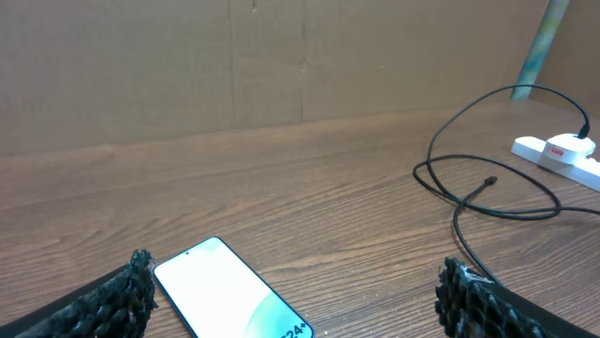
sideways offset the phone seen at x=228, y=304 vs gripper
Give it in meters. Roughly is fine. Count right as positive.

-0.06

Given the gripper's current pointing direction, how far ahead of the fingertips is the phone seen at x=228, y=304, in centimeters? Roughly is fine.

12

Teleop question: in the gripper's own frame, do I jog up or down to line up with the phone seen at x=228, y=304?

down

